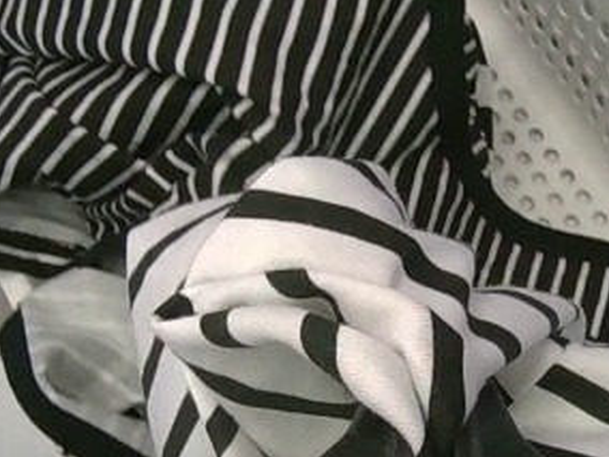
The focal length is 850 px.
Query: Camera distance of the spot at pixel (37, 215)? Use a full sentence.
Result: The spot at pixel (37, 215) appears at a camera distance of 0.292 m.
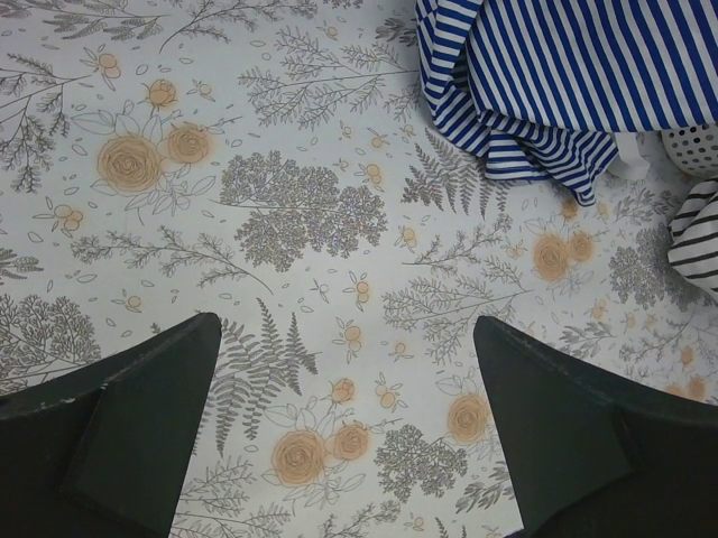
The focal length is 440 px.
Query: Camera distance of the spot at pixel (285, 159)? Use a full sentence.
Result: The spot at pixel (285, 159) appears at a camera distance of 0.333 m.
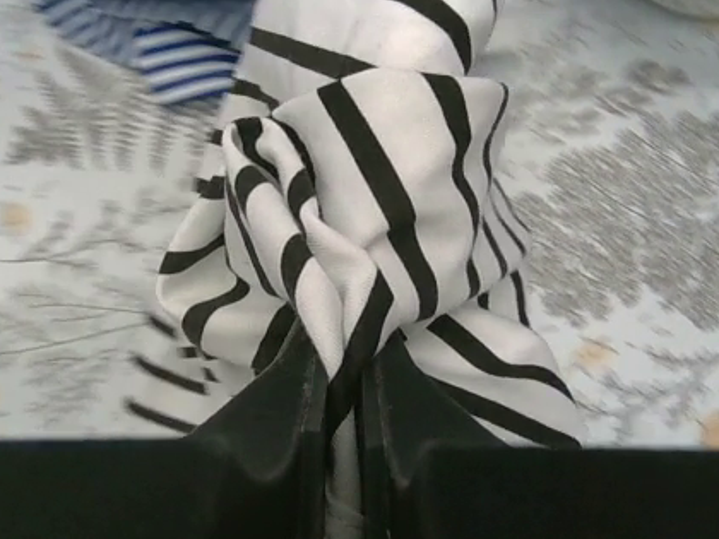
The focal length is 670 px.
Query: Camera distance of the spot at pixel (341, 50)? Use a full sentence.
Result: The spot at pixel (341, 50) appears at a camera distance of 0.155 m.
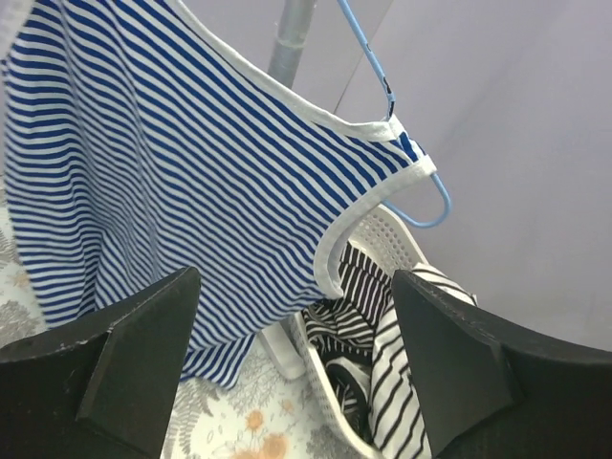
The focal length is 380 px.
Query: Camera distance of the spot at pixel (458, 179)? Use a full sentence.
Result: The spot at pixel (458, 179) appears at a camera distance of 0.592 m.
